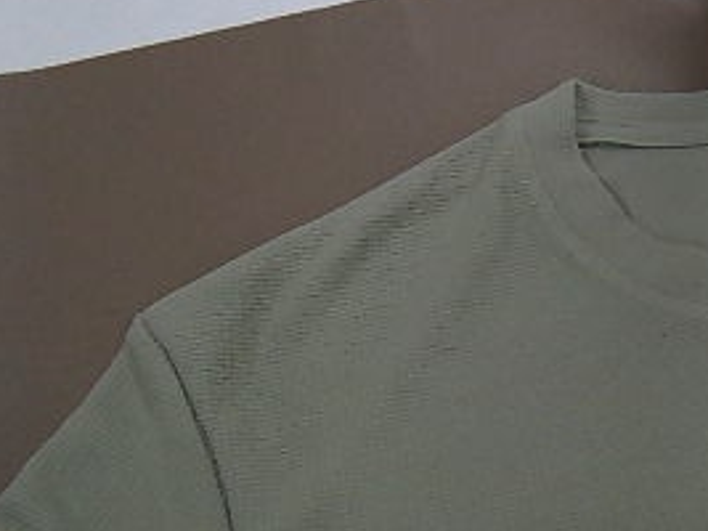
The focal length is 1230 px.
Prompt: distance camera the spot at [261, 83]
Give it in centimetres. Number only.
Response: 46.3

Prompt: Estimate depth: the spot at [216, 237]. Give it in centimetres. Number only.
Response: 42.6

Prompt: Which one is closer to the lens, the spot at [118, 19] or the spot at [131, 420], in this image?
Response: spot at [131, 420]

Prompt: Using depth, how far is the spot at [49, 115] from the spot at [216, 237], in centimetres? Number only.
Response: 8.9

Prompt: How far from the camera would you say the spot at [49, 115] is, in centimetres? Number only.
Response: 46.9

